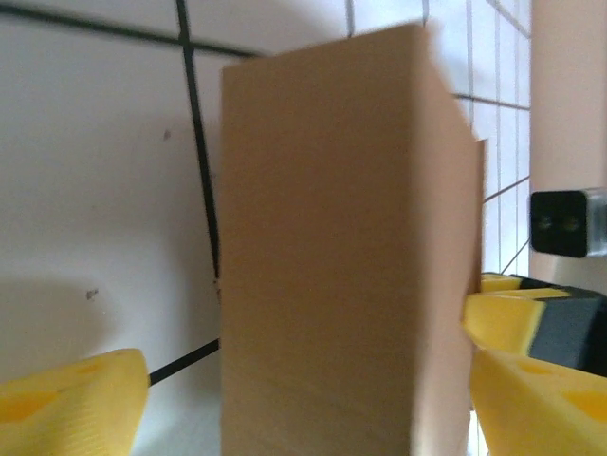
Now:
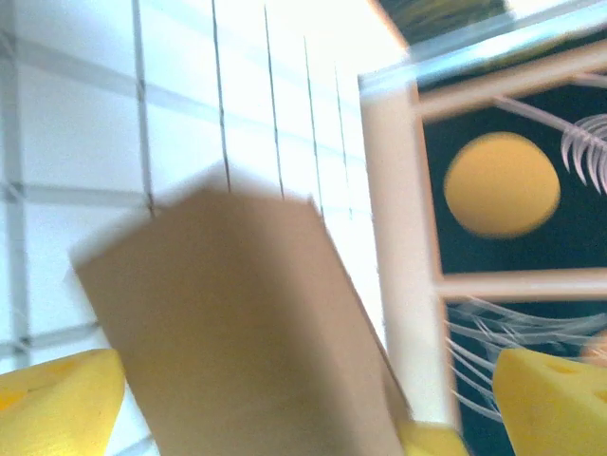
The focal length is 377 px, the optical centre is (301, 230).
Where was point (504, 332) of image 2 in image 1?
out of view
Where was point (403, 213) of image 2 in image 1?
[574, 104]
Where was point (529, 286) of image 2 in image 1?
out of view
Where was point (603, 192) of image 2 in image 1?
out of view
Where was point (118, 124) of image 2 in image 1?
out of view
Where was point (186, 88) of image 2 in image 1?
out of view
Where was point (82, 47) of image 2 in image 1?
out of view
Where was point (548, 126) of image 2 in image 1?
out of view
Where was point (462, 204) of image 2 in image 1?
out of view
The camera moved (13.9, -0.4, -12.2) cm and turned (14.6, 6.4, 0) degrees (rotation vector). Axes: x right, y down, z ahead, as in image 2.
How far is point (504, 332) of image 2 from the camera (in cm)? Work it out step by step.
In image 1: out of view, so can't triangulate
Estimated depth ≈ 66.0 cm
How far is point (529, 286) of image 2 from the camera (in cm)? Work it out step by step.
In image 1: out of view, so can't triangulate
Estimated depth ≈ 64.1 cm
